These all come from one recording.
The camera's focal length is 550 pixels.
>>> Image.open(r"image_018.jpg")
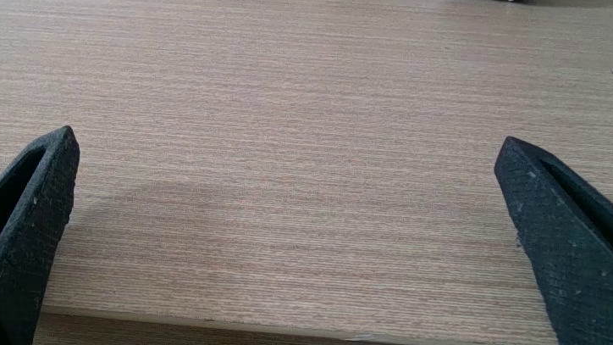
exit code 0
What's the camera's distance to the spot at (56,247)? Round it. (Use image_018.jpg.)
10cm
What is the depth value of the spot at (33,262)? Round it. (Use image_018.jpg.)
9cm
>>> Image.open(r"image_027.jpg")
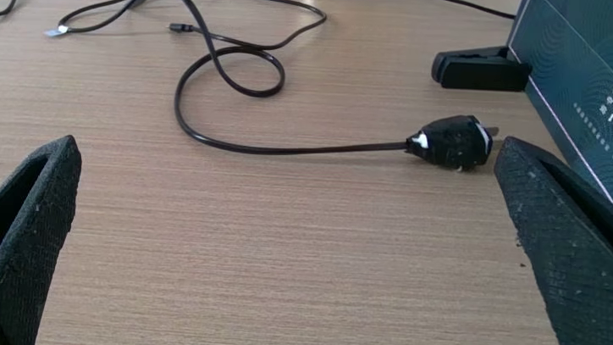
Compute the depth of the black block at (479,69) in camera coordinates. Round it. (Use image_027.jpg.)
37cm
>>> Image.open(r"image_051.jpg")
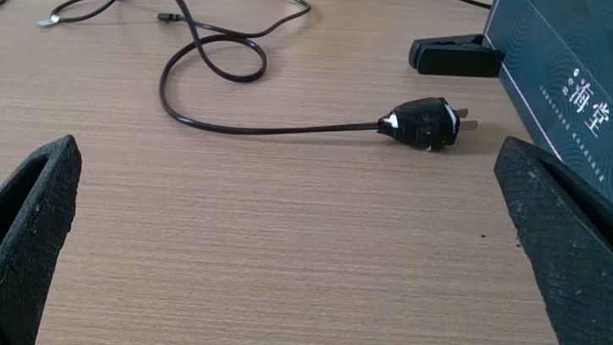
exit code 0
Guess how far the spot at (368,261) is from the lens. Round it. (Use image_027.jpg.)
25cm
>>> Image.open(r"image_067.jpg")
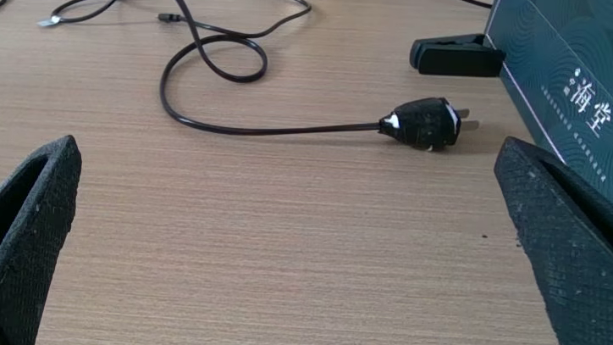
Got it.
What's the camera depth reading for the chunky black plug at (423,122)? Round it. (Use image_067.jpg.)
31cm
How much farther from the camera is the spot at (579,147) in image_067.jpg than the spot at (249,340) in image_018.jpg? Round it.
19cm
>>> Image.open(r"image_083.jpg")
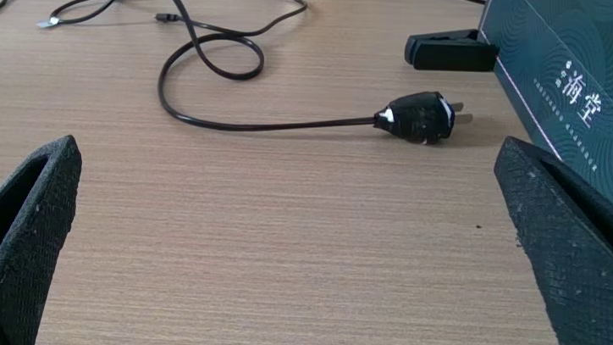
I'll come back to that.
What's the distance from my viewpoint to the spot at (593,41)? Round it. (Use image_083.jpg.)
28cm
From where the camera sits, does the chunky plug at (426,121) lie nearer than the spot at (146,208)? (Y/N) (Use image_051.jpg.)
N
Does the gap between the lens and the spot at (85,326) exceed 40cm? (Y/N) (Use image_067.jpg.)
N
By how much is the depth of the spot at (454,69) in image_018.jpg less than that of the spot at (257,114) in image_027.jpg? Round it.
15cm
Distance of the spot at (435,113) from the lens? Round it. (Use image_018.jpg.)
17cm
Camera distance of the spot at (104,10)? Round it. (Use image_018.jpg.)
21cm
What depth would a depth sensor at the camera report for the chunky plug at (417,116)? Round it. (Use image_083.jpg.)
31cm
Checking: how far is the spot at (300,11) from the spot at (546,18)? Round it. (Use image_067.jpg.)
20cm
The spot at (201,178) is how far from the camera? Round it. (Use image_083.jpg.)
29cm
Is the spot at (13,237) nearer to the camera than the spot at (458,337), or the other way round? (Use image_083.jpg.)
the spot at (13,237)
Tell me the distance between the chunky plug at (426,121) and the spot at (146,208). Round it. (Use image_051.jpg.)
16cm
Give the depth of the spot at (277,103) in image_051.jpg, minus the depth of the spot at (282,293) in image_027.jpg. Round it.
12cm
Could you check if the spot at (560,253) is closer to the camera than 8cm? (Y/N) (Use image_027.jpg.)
N
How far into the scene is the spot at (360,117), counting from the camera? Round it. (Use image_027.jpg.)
34cm
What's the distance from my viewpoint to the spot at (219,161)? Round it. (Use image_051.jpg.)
30cm
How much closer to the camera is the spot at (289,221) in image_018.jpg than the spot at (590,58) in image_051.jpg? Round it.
17cm
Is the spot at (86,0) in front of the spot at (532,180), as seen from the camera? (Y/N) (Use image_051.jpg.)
N
